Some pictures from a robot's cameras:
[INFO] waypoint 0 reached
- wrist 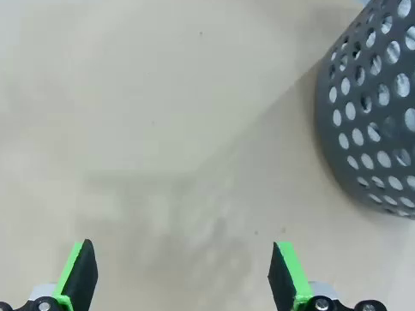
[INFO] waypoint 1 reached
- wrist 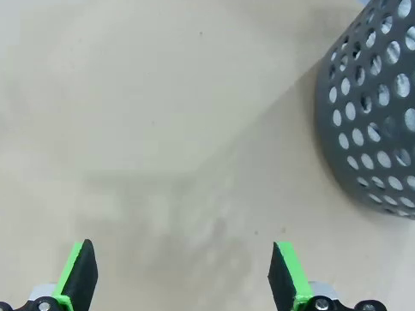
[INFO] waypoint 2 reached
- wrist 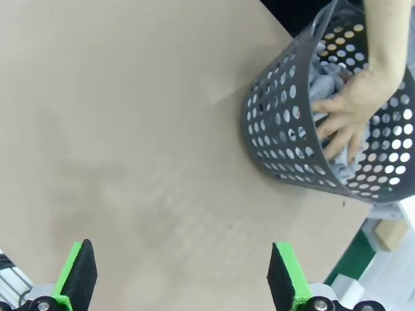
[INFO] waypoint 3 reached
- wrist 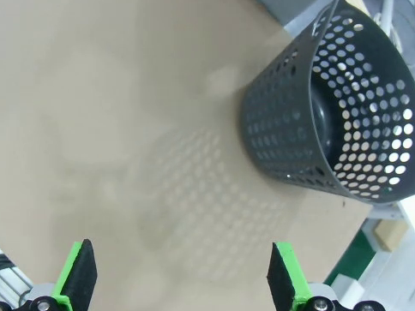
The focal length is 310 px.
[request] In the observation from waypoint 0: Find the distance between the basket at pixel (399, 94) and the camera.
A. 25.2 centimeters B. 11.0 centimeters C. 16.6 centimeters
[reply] C
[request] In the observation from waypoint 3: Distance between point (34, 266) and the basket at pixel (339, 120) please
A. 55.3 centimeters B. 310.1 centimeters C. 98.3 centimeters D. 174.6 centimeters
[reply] A
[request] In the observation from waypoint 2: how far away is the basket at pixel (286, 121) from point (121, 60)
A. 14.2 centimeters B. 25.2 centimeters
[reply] B
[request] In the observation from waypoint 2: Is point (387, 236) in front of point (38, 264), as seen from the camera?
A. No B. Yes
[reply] A
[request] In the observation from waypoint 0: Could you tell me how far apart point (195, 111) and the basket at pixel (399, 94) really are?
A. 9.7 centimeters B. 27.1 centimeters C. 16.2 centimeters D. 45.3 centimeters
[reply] C
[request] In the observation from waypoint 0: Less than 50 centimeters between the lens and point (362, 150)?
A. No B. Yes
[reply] B
